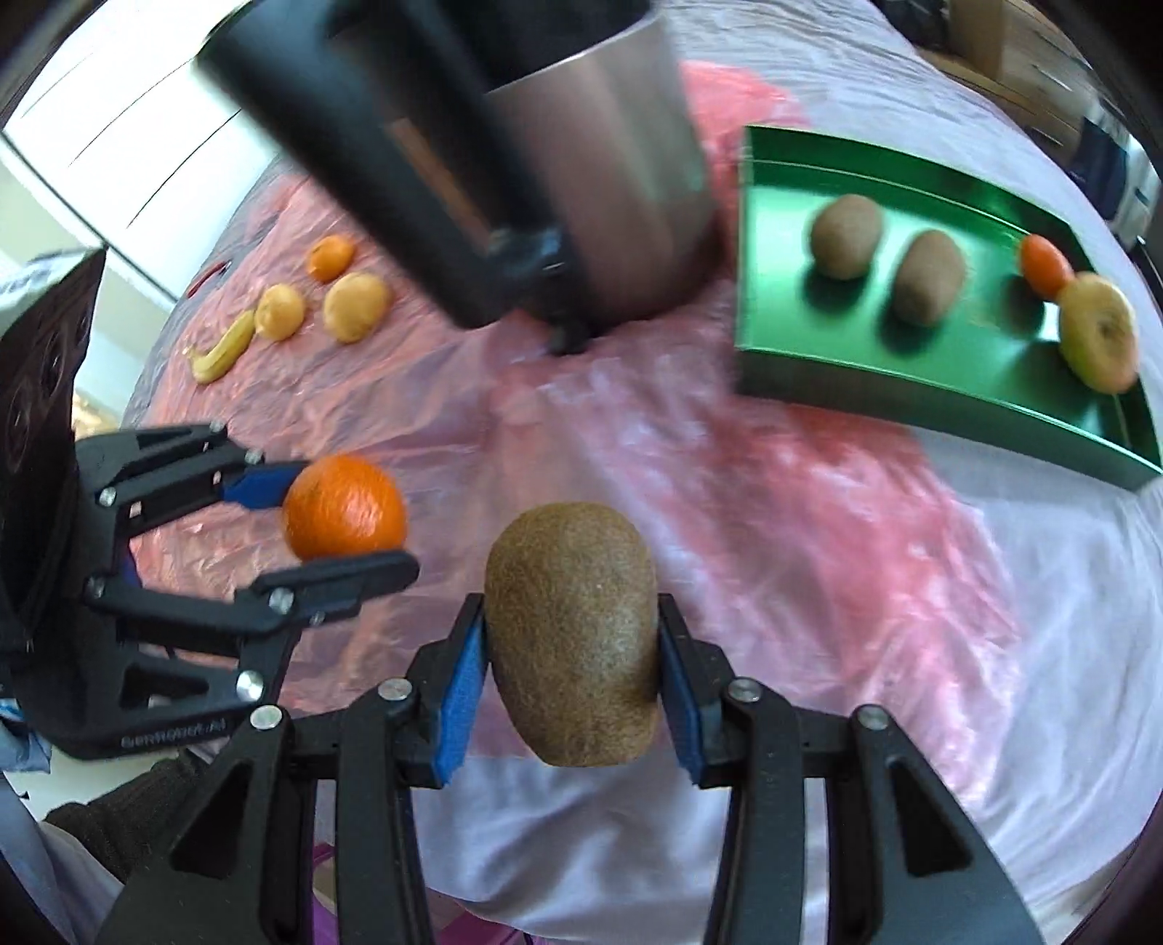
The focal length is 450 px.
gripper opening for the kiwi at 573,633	4 cm.
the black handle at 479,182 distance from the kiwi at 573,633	16 cm.
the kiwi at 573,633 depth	9 cm.
